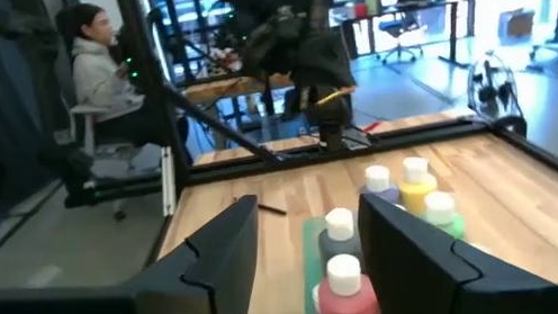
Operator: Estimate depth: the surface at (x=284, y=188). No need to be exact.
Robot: The depth is 77 centimetres.
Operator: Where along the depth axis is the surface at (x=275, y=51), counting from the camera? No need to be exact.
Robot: About 48 centimetres.
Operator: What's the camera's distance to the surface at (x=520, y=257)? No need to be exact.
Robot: The surface at (x=520, y=257) sits about 49 centimetres away.
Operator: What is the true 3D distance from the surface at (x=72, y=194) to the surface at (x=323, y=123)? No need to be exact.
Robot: About 61 centimetres, straight-line.
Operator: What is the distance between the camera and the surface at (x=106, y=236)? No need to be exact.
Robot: I'd estimate 227 centimetres.
